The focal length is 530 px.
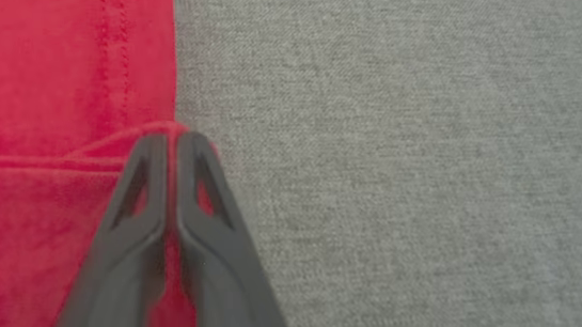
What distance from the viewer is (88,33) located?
0.127 metres

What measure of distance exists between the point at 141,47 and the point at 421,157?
0.076 metres

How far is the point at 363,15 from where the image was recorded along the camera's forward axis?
0.158 meters

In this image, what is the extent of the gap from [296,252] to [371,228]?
0.019m

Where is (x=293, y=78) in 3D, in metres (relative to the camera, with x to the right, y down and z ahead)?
(0.000, -0.023, 0.140)

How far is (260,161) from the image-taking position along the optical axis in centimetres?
12.6

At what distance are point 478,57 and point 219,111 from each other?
8.0cm

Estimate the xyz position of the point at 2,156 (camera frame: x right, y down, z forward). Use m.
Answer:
(-0.063, -0.001, 0.106)

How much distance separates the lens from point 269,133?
5.15 inches

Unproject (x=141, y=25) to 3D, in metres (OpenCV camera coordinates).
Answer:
(-0.038, -0.036, 0.130)

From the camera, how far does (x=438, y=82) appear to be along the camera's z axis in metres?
0.153

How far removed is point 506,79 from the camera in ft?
0.526

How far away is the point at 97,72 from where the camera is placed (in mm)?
123

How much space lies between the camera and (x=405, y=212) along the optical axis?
0.430ft

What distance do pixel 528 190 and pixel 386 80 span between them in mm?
44

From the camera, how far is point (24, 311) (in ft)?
0.310
